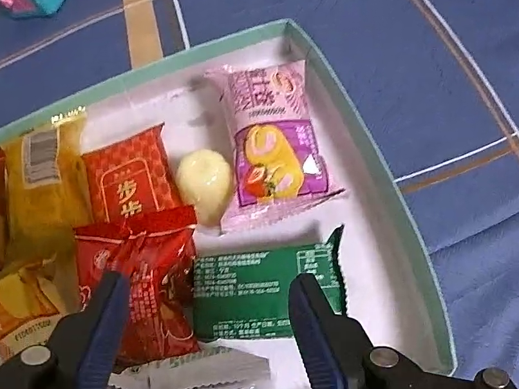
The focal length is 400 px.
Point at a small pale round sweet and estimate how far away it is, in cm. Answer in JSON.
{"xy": [204, 183], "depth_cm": 19.6}
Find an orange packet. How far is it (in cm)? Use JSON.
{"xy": [16, 306], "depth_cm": 16.8}
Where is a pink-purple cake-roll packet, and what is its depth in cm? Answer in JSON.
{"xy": [270, 148], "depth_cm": 19.2}
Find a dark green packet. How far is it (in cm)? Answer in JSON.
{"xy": [261, 290], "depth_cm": 17.4}
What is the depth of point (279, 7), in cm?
28.7
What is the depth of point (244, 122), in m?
0.20
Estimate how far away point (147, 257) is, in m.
0.17
